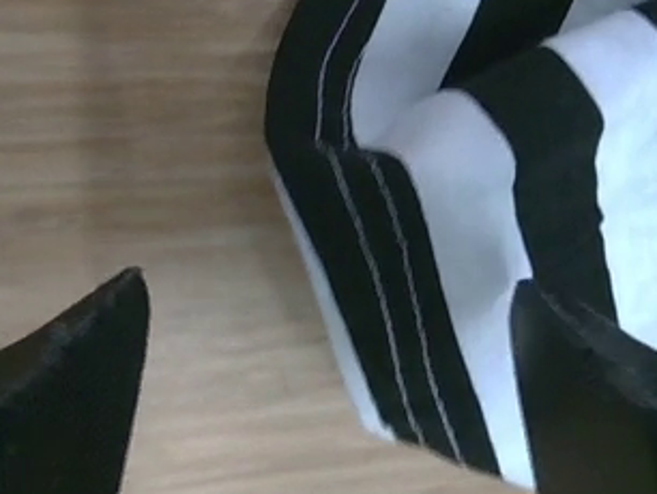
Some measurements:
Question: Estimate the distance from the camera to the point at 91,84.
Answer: 15.2 cm.

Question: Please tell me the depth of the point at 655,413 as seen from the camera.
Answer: 8.4 cm.

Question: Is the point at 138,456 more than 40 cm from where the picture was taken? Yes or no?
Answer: No.

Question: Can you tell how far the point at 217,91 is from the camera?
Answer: 15.8 cm.

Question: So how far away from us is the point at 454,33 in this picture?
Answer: 16.4 cm.

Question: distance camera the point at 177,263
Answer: 17.0 cm.

